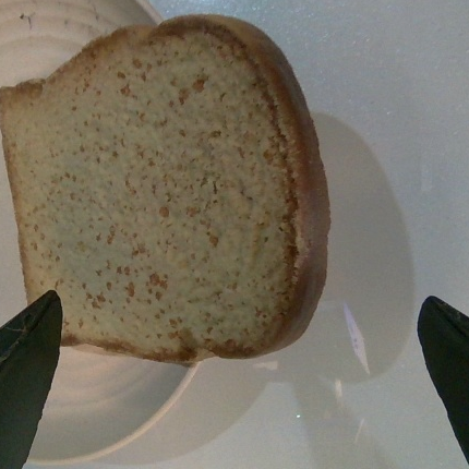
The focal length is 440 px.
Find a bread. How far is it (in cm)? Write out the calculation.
Location: (168, 188)
Opposite edges: (142, 26), (195, 360)
Size in pixels = √((195 - 142)² + (360 - 26)²) = 338 px
Actual size ≈ 10.2 cm
Distance from the camera = focal length · actual size / size in pixels = 440 · 10.2 / 338 = 13.3 cm
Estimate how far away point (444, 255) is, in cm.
15.3
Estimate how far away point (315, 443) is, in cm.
17.4
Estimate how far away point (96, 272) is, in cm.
15.8
